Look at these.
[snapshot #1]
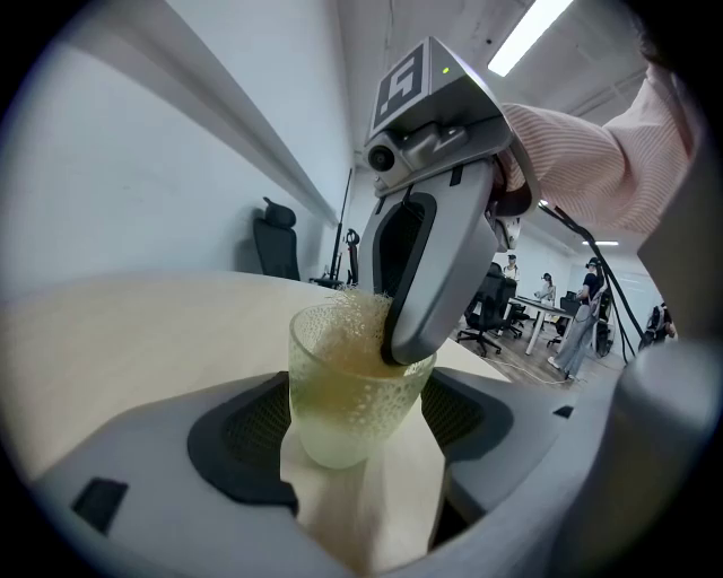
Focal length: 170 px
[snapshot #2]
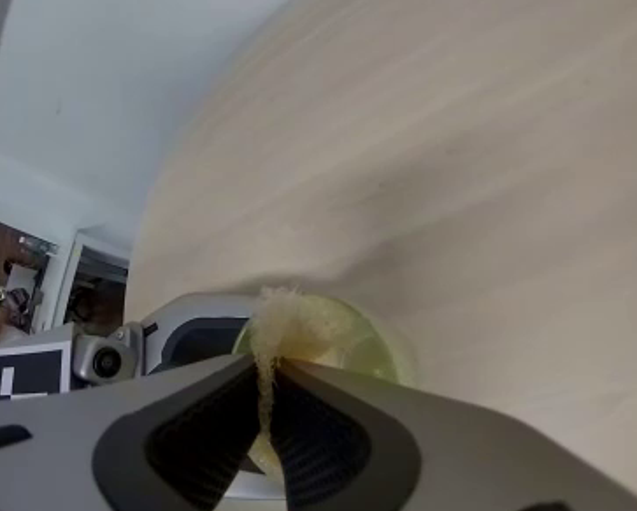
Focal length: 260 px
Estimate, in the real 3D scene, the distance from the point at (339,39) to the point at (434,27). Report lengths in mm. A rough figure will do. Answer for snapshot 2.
About 143 millimeters apart.
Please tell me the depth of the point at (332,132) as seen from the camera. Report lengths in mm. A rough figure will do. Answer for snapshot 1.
Around 1513 millimeters.
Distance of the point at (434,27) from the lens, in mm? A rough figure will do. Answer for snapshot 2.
I'd estimate 238 millimeters.
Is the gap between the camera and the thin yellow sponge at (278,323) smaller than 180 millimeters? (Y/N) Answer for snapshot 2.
Y
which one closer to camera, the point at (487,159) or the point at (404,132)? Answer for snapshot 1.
That's the point at (487,159).
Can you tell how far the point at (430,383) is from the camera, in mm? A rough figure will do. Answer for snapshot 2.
Estimated at 172 millimeters.
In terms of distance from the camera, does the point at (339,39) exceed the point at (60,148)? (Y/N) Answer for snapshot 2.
N
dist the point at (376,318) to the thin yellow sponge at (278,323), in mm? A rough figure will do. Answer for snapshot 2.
Somewhere around 112 millimeters.
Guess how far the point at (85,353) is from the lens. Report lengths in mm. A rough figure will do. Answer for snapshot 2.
That's 112 millimeters.
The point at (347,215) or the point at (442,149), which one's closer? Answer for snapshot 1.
Should be the point at (442,149).
